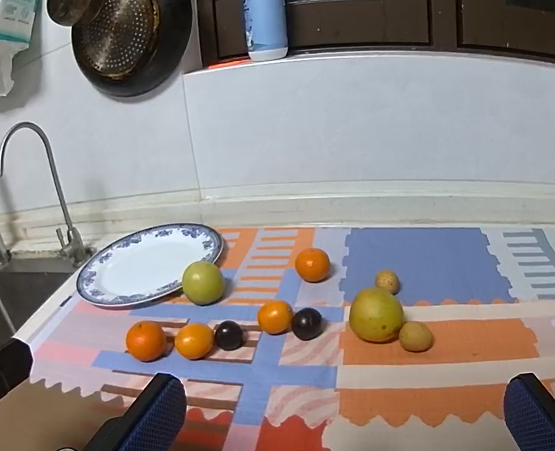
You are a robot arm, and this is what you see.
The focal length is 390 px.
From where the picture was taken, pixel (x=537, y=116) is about 45.2 cm away.
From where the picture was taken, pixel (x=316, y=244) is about 51.8 cm away.
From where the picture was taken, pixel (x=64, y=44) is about 55.6 cm away.
